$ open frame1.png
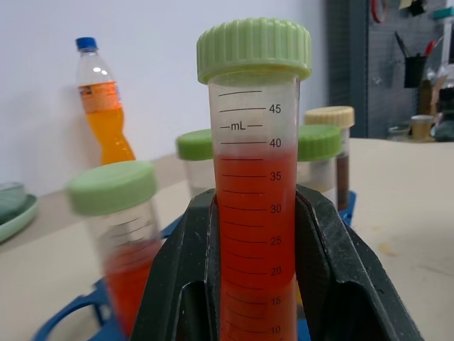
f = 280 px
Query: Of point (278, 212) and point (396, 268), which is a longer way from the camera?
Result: Point (396, 268).
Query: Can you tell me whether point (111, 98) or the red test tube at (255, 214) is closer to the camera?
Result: The red test tube at (255, 214).
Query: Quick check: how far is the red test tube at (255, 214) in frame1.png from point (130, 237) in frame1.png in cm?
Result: About 6.1 centimeters.
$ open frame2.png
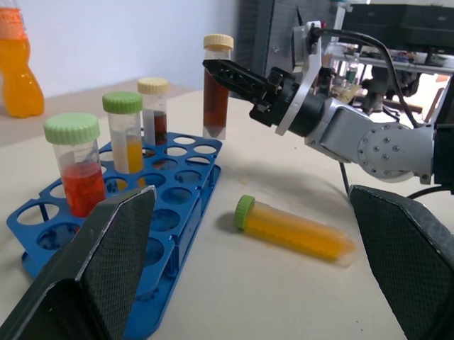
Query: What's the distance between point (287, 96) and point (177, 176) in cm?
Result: About 13.8 centimeters.
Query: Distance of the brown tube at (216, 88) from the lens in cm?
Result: About 31.6 centimeters.
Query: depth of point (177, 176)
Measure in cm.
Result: About 28.5 centimeters.
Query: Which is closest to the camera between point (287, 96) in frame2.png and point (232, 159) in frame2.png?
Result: Point (287, 96) in frame2.png.
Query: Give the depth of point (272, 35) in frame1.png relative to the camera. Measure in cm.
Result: About 6.9 centimeters.
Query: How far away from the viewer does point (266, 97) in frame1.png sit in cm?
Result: About 7.6 centimeters.
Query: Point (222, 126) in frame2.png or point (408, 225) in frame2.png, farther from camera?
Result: Point (222, 126) in frame2.png.
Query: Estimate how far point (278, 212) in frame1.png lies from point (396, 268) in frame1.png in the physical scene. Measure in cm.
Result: About 18.1 centimeters.
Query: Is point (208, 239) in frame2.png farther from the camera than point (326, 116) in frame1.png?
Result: Yep.
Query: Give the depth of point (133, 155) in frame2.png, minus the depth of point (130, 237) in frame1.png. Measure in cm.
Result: 15.6 centimeters.
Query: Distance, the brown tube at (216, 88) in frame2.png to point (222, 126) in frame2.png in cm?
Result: About 5.0 centimeters.
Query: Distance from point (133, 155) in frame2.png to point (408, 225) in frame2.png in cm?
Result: About 24.5 centimeters.
